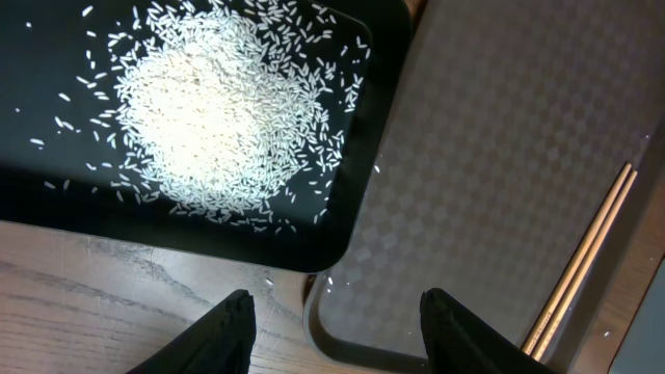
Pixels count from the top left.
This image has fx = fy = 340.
In the end effector's own frame, reaching the black tray at (43, 61) takes a move of 16.9cm to the left, 5.2cm up and 13.5cm forward.
